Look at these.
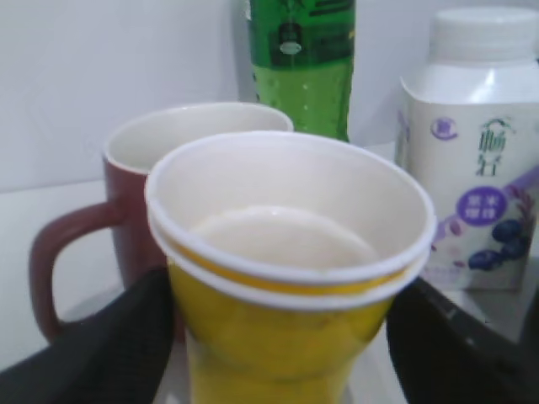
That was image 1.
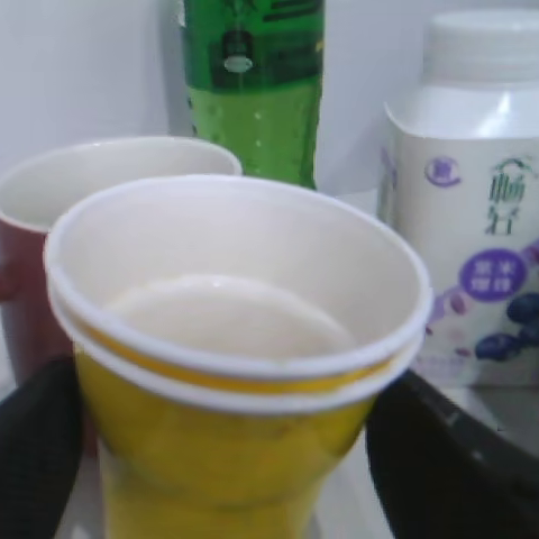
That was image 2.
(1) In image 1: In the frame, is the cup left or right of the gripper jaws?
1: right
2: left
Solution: 2
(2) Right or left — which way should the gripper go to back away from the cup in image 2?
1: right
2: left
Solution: 1
